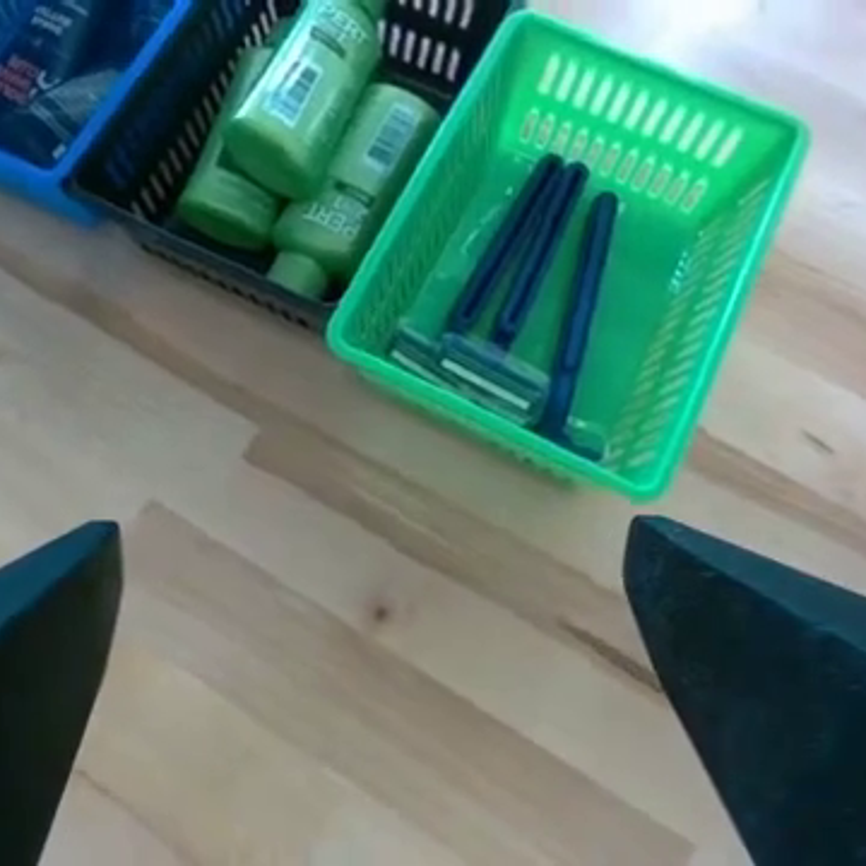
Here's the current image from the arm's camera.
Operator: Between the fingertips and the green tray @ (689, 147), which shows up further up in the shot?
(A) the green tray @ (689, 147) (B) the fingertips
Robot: (A) the green tray @ (689, 147)
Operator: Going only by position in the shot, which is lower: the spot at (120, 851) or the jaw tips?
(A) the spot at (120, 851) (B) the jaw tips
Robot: (A) the spot at (120, 851)
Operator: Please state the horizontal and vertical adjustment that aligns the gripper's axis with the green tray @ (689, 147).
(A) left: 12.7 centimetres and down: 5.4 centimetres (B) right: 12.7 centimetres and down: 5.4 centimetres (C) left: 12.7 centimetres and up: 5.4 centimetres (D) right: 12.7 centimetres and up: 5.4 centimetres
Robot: (D) right: 12.7 centimetres and up: 5.4 centimetres
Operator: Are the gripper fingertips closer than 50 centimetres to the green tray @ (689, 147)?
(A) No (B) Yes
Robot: (B) Yes
